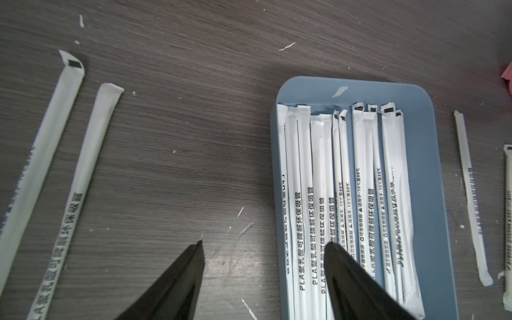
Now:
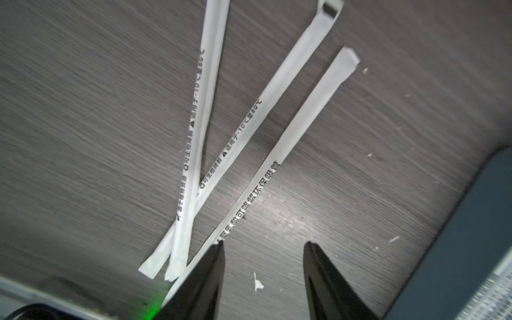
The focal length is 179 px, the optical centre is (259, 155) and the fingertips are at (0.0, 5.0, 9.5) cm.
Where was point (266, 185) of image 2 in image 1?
[77, 220]
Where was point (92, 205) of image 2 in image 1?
out of view
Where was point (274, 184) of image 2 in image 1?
[91, 216]
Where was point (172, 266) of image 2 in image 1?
out of view
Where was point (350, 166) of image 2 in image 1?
[161, 167]
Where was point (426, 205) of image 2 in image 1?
[248, 170]
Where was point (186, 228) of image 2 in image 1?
out of view
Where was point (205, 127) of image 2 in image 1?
out of view
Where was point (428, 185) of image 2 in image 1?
[240, 154]
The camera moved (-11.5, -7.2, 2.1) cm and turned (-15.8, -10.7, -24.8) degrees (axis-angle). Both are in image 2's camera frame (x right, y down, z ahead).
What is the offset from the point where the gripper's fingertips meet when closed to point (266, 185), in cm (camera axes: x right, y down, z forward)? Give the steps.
Match in image 1: (77, 220)
Lens distortion: small
Corrected for the turn = (77, 220) rotated by (15.8, 10.7, 24.8) degrees = (136, 102)
Shift in x = 136 - 266 = -130 px
Pixels from centre = 136 - 259 = -123 px
Depth = (focal length * move right - pixels from centre * move ahead) / shift = (179 * (-11.5) - (-123) * 2.1) / (-130) = (-2058.5 - (-258.3)) / (-130) = -1800.2 / (-130) = 13.8 cm
Right of the camera = (x - centre x) * depth / focal length = (266 - 259) * 13.8 / 179 = 0.5 cm
Down from the camera = (y - centre y) * depth / focal length = (185 - 155) * 13.8 / 179 = 2.3 cm
From the fingertips = (right, down, depth) - fingertips = (0.5, 2.3, 13.8) - (0.0, 5.0, 9.5) = (0.5, -2.7, 4.3) cm
Is that point where the fingertips would close? no
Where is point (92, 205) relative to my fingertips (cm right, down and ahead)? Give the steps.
Match in image 1: out of view, so can't triangulate
Depth by eye ≈ 14.1 cm
Right of the camera ≈ -13.1 cm
Down from the camera ≈ 3.7 cm
From the fingertips = (right, down, depth) - fingertips = (-13.1, 3.7, 14.1) - (0.0, 5.0, 9.5) = (-13.1, -1.3, 4.6) cm
Is that point where the fingertips would close? no
